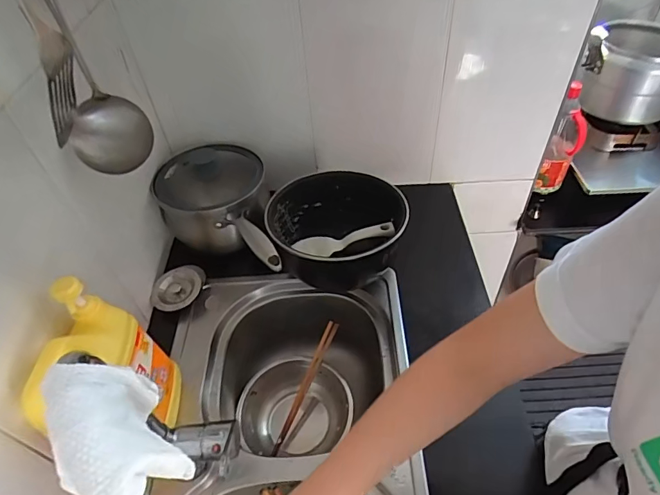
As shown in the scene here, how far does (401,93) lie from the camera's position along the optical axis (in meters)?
1.143

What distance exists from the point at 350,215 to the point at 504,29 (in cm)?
49.2

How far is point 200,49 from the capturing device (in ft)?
2.566

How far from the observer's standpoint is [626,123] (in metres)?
1.011

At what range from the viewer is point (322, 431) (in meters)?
0.784

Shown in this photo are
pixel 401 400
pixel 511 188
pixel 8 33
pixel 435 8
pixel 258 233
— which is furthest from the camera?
pixel 511 188

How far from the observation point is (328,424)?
2.585 feet

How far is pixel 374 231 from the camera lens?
0.784 metres

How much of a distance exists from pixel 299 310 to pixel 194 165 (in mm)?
338

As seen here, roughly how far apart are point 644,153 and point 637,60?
9.96 inches

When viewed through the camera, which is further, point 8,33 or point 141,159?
point 141,159

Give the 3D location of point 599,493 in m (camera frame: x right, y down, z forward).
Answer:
(0.263, 0.240, 0.400)

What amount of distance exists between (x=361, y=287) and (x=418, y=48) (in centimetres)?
53.6

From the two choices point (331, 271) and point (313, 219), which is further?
point (313, 219)

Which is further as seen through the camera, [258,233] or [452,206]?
[452,206]

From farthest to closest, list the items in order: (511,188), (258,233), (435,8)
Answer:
(511,188), (435,8), (258,233)

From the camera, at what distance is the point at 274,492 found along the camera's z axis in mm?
590

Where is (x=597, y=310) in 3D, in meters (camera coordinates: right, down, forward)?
(0.181, 0.042, 0.278)

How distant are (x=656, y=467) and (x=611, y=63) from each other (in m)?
0.998

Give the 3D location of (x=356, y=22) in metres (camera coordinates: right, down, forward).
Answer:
(0.051, -0.410, 0.791)

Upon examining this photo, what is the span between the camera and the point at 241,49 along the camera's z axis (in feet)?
2.567

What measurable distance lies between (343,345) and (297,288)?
0.163m
